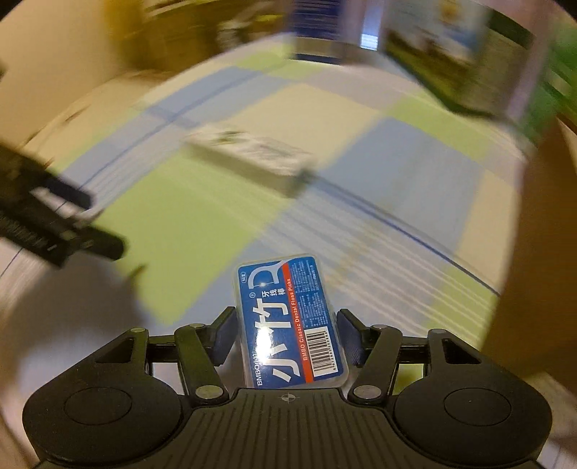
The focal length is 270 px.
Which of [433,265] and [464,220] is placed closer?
[433,265]

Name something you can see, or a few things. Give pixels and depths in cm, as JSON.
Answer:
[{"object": "blue floss-pick case", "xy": [289, 325], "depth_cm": 12.1}]

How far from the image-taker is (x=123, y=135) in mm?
274

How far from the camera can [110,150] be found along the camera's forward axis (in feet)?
0.852

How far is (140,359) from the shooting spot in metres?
0.065

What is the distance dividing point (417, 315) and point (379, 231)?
0.233 ft

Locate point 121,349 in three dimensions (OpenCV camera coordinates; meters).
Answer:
(-0.054, 0.033, 0.071)

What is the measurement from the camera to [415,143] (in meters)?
0.265

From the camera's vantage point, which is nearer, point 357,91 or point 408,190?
point 408,190

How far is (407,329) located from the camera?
160 mm

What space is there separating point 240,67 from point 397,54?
0.296m

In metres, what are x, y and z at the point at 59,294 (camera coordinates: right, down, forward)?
(-0.192, 0.039, 0.164)

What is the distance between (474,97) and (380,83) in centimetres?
15.3

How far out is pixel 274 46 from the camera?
1.408 ft

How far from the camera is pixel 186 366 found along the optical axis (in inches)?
2.63

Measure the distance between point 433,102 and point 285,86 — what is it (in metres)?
0.229

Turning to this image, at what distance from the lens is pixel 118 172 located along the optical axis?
23.7 centimetres

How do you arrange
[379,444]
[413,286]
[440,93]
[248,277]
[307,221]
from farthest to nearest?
[440,93], [307,221], [413,286], [248,277], [379,444]
